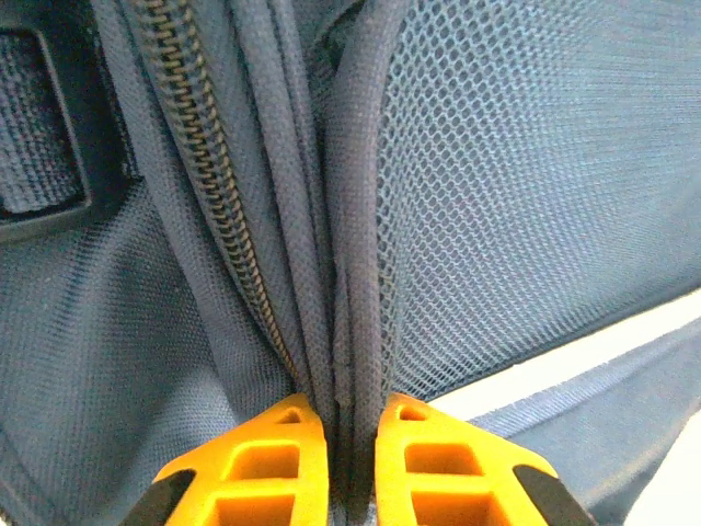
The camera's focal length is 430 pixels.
For the backpack @ column 515, row 164 and pixel column 345, row 158, how much farther from the camera is the first (centimetres)? No need to be exact.

3 cm

For pixel column 491, row 386 and pixel column 274, row 193, how much farther from the camera is the first (centimetres)? No need to be exact.

6 cm

For pixel column 515, row 185 and pixel column 210, row 83, how much farther from the camera is the first (centimetres)? No need to be exact.

4 cm

i need the depth for pixel column 561, row 67
I need it in centimetres. No need to be exact.

9 cm

dist pixel column 345, row 158 to the backpack @ column 515, row 164 (centimetres)? No need to be exact.

5 cm

